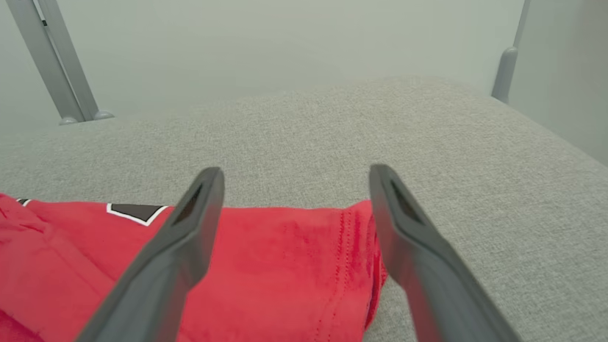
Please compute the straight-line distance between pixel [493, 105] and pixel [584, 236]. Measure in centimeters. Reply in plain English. The real-world distance between pixel [493, 105] and pixel [584, 236] is approximately 20.1 centimeters.
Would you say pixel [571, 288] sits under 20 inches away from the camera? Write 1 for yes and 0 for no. 1
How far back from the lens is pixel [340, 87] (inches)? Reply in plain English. From the lens, pixel [340, 87] is about 18.2 inches away.
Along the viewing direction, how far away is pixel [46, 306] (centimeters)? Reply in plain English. In this image, the depth of pixel [46, 306] is roughly 17.0 centimeters.
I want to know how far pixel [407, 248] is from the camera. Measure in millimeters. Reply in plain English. Seen from the camera, pixel [407, 248] lies at a depth of 82 millimeters.
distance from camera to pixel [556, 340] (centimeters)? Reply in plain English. The range from the camera to pixel [556, 340] is 19.1 centimeters.
